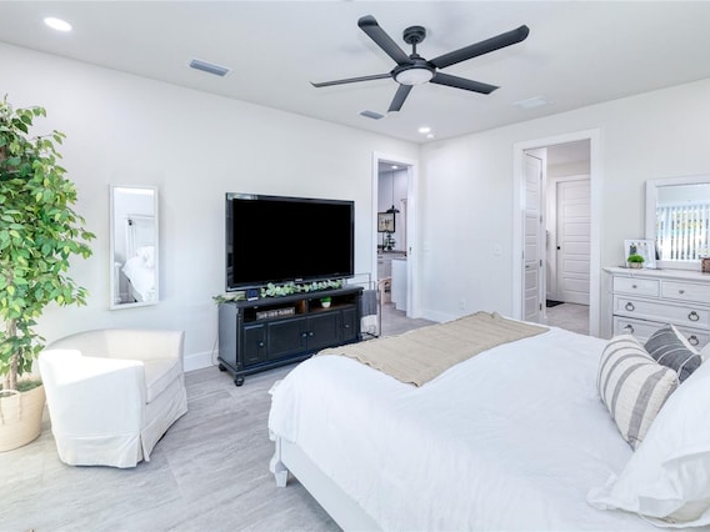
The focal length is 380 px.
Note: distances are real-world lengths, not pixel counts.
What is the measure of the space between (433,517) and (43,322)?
312 cm

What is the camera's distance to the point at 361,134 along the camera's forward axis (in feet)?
16.2

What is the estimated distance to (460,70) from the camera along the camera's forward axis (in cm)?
313

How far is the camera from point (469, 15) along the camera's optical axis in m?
2.36

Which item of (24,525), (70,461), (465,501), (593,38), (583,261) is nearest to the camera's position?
(465,501)

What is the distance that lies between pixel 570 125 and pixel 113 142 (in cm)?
458

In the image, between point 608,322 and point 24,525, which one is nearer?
point 24,525

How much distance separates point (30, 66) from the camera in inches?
108

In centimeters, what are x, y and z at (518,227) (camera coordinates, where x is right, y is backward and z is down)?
(204, -475, -48)

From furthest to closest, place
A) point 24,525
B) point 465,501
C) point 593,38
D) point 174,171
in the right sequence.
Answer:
point 174,171
point 593,38
point 24,525
point 465,501

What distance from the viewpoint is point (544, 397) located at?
4.99 feet

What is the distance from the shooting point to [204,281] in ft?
12.0

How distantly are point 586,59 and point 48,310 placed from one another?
4613 mm

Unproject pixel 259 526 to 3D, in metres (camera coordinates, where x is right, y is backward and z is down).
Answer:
(-0.44, -1.73, 1.21)

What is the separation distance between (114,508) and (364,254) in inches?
146

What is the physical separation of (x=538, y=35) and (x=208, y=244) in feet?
10.6

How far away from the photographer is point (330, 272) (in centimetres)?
415

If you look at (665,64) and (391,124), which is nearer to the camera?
(665,64)

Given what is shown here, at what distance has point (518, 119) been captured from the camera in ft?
14.7

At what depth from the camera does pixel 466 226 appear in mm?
5266

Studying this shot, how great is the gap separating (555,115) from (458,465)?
4.41 metres

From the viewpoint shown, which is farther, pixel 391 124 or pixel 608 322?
pixel 391 124

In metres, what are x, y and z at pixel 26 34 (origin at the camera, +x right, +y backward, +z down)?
(-2.27, -2.54, -1.60)
